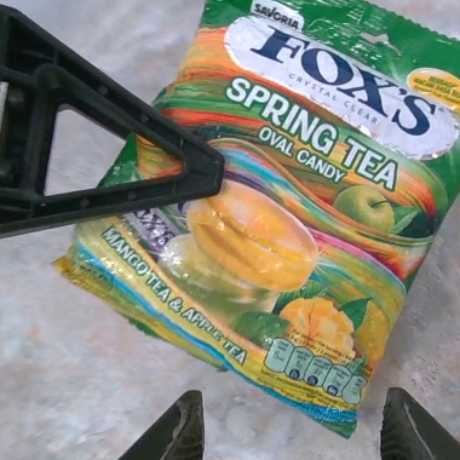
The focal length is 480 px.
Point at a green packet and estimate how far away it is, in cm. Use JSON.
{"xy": [304, 194], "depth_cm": 17.3}
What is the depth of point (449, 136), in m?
0.18
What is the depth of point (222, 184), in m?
0.17
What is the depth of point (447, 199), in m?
0.18
